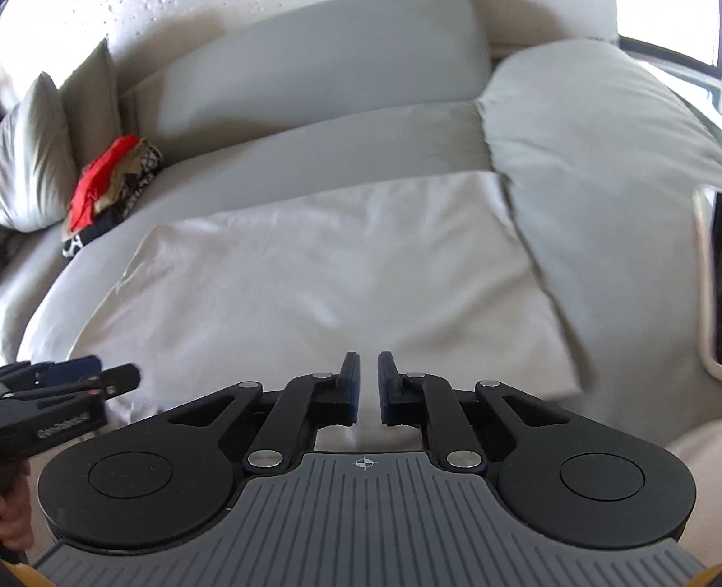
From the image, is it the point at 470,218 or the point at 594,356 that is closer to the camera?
the point at 594,356

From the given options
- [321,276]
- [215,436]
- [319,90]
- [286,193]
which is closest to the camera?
[215,436]

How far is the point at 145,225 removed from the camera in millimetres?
458

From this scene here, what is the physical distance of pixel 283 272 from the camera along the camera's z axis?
279mm

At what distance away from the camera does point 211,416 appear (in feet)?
0.24

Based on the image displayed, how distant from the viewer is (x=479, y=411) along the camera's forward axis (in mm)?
82

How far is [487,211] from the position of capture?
0.954 feet

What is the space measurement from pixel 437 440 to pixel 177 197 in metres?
0.58

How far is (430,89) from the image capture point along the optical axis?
506 millimetres

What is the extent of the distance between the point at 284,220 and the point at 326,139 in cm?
22.3

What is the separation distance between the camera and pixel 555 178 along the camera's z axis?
0.859 feet

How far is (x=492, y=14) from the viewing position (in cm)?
48.7

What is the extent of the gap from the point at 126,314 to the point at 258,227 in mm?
172

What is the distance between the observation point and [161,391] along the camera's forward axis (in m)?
0.21

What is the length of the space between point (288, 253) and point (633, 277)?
0.28m

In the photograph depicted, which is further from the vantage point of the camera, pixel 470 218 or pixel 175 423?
pixel 470 218

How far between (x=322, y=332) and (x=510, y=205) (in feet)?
0.69

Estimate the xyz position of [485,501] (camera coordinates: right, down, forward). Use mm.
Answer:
(20, 35, 46)

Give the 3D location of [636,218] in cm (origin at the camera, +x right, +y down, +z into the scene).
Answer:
(19.1, -5.2, 18.0)

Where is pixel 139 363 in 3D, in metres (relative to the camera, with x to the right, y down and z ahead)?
(-0.195, 0.061, 0.236)

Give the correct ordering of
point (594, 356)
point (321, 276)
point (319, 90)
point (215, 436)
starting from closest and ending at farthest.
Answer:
point (215, 436) < point (594, 356) < point (321, 276) < point (319, 90)

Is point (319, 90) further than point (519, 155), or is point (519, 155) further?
point (319, 90)

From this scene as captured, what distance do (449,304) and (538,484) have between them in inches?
7.20
